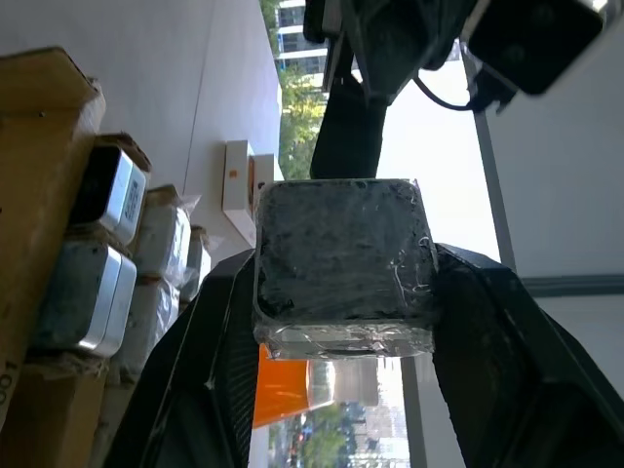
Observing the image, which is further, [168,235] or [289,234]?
[168,235]

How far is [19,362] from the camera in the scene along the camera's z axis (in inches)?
4.83

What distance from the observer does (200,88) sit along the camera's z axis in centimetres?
40.0

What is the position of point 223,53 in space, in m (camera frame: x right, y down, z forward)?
(-0.105, -0.227, 0.482)

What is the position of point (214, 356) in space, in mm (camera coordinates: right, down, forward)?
(-15, 20, 62)

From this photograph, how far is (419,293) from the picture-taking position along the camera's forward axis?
8.5 cm

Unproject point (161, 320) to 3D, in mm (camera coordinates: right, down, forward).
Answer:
(-72, 43, 189)

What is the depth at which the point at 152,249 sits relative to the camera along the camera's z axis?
20.2cm

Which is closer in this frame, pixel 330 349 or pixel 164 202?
pixel 330 349

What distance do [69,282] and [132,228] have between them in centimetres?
3.8

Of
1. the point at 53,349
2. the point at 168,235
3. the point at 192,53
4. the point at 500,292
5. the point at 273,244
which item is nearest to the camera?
the point at 500,292

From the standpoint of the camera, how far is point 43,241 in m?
0.137

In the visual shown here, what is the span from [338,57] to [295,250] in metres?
0.095

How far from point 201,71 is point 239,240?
196 mm

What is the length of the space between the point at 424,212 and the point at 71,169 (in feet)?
0.446

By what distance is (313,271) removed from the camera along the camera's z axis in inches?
3.42

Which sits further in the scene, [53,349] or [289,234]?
[53,349]

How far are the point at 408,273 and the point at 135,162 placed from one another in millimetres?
151

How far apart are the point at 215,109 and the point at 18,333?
1.191 ft

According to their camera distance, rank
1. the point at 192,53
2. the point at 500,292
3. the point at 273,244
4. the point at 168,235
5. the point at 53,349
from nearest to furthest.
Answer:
the point at 500,292 < the point at 273,244 < the point at 53,349 < the point at 168,235 < the point at 192,53

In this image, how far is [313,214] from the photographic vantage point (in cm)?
9.4

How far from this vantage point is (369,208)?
3.76 inches

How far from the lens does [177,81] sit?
34.8 cm
